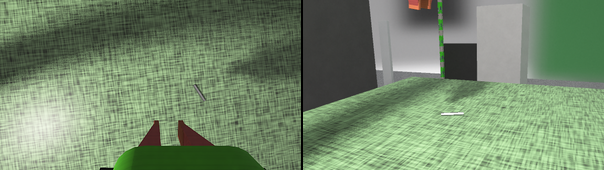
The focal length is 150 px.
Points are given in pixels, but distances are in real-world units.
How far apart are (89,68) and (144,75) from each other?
0.125 meters

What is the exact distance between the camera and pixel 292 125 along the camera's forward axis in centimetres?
38.1

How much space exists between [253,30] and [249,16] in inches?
1.36

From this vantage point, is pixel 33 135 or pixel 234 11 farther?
pixel 234 11

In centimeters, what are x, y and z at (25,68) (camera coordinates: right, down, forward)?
(-27.5, -3.7, 33.0)

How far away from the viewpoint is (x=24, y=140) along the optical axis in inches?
12.97

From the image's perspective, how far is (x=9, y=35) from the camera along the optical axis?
327 millimetres

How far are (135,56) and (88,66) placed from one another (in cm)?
10.8

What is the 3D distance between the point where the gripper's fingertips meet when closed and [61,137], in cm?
29.5

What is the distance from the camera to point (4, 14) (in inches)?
12.86

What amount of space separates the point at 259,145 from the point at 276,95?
0.134 meters

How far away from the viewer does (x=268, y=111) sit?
37.6 cm

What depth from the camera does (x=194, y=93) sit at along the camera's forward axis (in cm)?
36.1

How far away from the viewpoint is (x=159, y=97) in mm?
354

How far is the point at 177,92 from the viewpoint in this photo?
0.357 m

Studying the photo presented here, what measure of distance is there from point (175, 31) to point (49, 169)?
425 millimetres

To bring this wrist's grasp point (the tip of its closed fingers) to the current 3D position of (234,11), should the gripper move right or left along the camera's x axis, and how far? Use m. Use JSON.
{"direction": "right", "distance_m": 0.189}

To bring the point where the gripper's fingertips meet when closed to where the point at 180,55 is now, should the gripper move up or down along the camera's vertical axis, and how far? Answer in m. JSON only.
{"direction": "up", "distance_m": 0.115}

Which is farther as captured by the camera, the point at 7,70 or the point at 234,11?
the point at 234,11

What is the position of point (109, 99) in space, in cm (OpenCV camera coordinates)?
(-9.4, 3.3, 34.4)

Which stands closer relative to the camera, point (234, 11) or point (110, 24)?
point (110, 24)

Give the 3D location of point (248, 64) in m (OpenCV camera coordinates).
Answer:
(0.242, -0.051, 0.372)

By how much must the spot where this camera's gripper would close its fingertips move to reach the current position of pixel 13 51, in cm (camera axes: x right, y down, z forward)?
(-31.6, -11.7, 17.8)

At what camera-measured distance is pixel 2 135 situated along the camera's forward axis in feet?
1.069

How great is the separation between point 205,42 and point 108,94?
0.262 metres
